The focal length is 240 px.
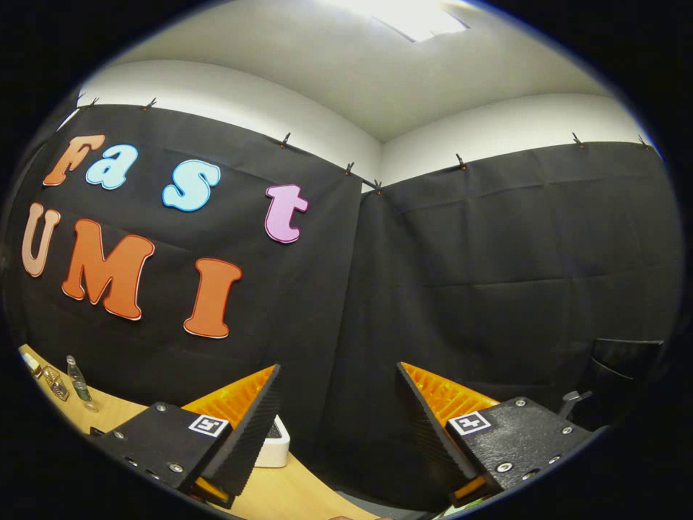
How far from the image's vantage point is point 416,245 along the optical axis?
918 millimetres

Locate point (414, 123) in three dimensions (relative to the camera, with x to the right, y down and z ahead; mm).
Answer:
(604, -1343, 1635)

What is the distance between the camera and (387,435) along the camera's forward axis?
0.656 meters

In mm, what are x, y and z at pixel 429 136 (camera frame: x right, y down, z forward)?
(665, -1108, 1505)

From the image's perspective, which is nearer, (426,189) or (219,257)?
(219,257)

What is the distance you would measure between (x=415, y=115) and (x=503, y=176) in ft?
4.398

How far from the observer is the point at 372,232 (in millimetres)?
1088

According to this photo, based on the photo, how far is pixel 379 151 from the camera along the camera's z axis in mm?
2177

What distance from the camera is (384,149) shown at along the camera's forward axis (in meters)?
1.952

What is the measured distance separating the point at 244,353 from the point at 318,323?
1.123 ft

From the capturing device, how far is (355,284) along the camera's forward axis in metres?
1.062

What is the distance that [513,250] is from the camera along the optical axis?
1.987 feet

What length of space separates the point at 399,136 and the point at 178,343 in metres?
2.297

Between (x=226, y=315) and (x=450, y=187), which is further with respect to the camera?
(x=450, y=187)

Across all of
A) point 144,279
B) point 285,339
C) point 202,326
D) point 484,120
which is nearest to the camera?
point 144,279

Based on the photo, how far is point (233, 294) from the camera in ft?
2.459

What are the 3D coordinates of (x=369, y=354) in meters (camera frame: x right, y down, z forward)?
(0.101, 0.443, 0.889)

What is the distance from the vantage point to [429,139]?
1.503 m

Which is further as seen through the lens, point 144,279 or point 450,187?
point 450,187

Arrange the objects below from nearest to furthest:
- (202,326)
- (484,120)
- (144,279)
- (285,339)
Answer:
1. (144,279)
2. (202,326)
3. (285,339)
4. (484,120)

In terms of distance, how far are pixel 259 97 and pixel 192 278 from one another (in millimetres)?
1640

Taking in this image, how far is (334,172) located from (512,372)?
3.876ft

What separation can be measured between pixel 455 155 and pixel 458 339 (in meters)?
1.289
